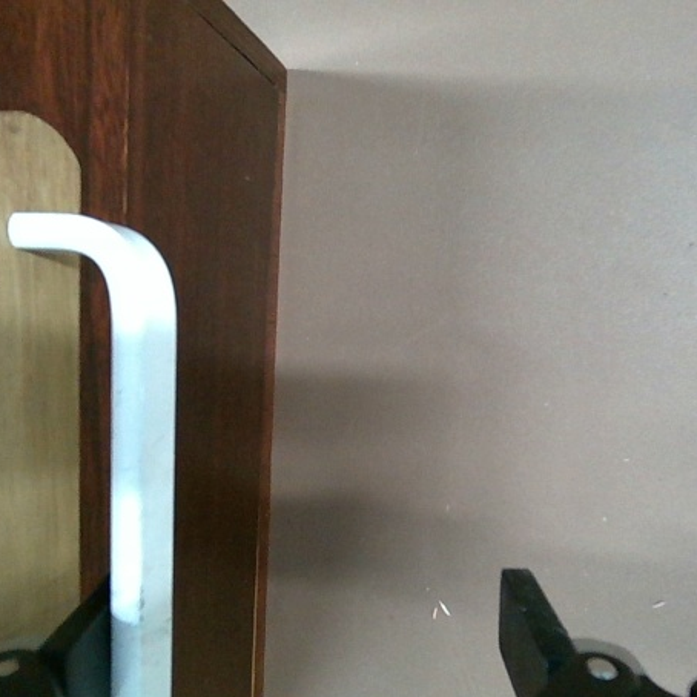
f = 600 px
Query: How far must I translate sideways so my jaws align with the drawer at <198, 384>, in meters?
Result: Probably 0.048 meters to the left.
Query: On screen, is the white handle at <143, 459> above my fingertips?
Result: Yes.
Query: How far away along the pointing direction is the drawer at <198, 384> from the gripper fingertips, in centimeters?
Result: Approximately 5.2 centimeters.
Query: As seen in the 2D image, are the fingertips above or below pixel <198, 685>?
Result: In the 2D image, the fingertips are above pixel <198, 685>.
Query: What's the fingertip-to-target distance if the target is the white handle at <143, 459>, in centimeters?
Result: I'd put it at 7.2 centimeters.
